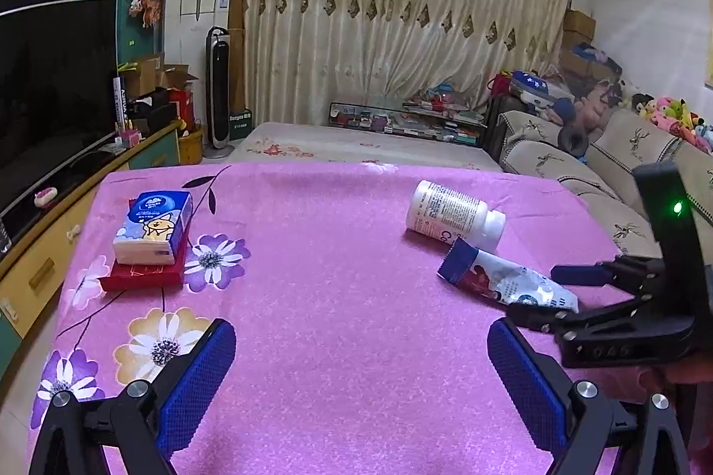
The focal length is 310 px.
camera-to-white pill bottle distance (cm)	25.3
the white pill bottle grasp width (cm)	4.5
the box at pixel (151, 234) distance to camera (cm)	19.2
